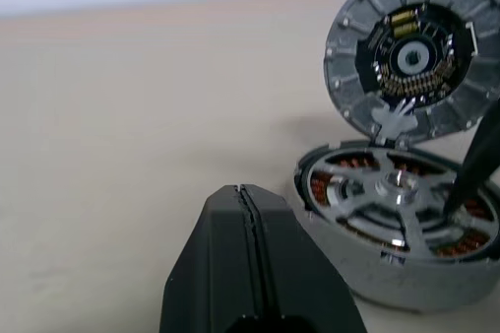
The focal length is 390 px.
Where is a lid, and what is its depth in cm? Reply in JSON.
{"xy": [419, 52], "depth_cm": 17.4}
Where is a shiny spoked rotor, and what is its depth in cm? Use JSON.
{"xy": [382, 193], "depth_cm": 16.2}
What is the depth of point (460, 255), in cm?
13.7
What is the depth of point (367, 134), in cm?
19.5
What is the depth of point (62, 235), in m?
0.173
